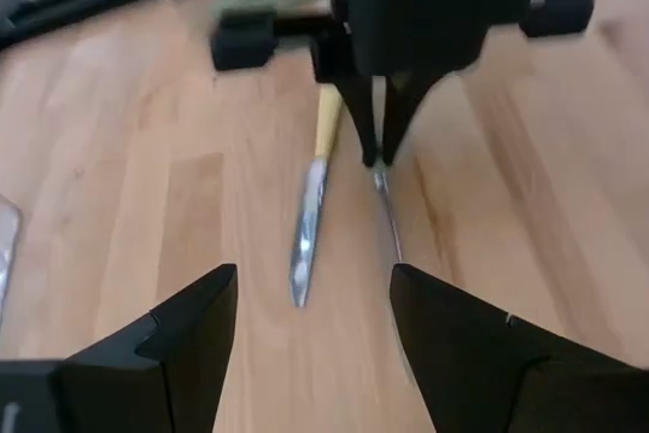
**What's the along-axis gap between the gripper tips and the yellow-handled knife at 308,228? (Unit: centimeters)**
~14.7 centimeters

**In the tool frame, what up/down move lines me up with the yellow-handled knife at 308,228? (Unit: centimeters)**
4.0 centimeters down

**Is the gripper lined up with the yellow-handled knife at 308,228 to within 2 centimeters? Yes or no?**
no

